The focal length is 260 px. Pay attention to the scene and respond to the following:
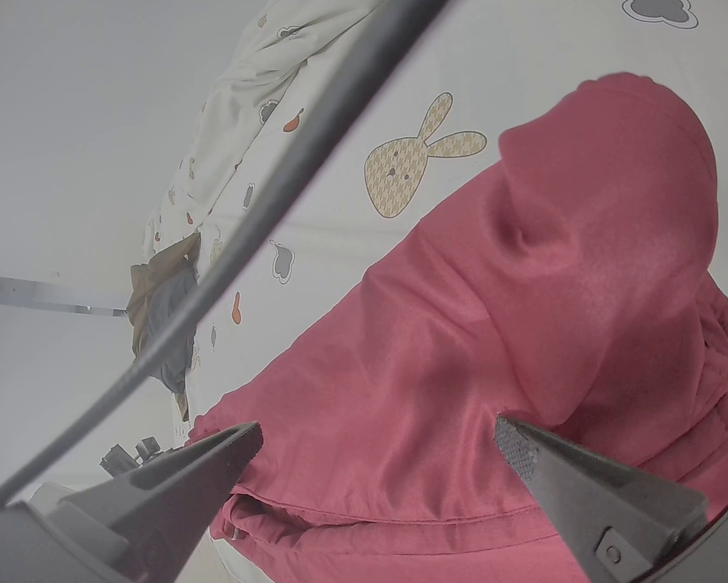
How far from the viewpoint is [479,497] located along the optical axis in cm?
8.1

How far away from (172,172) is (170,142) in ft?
0.55

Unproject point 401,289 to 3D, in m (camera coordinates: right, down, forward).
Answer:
(0.016, -0.001, 0.111)

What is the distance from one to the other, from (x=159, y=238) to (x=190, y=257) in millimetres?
564

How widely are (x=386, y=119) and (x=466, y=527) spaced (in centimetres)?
24.1

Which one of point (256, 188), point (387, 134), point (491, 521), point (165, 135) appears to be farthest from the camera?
point (165, 135)

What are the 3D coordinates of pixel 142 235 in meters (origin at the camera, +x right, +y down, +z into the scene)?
(-1.185, -0.301, 1.154)

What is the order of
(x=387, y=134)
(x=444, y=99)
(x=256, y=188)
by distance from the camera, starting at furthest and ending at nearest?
(x=256, y=188) > (x=387, y=134) > (x=444, y=99)

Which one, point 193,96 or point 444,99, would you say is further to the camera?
point 193,96

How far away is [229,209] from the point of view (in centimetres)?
45.0

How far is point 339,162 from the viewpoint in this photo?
0.20 m

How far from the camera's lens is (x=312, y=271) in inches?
8.34

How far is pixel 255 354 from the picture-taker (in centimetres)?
27.9

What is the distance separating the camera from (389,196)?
159 mm

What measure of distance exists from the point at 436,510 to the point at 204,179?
697 millimetres

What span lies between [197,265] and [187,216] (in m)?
0.28

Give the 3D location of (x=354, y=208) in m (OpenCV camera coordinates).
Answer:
(-0.007, -0.058, 0.182)

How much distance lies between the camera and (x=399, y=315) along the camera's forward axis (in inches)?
4.39

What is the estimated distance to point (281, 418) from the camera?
16.8 cm

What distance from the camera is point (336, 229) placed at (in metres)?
0.19

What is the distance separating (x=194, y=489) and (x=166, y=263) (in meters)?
0.73

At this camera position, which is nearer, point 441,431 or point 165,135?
point 441,431

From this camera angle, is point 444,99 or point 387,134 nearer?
point 444,99
